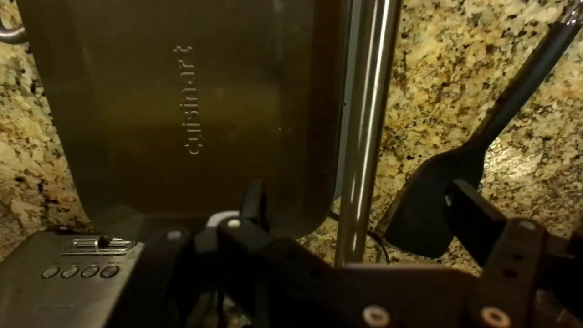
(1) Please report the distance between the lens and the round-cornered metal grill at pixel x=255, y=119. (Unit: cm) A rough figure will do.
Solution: about 23 centimeters
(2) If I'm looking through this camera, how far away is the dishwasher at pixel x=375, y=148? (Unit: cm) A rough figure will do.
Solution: This image doesn't seem to have a dishwasher in it.
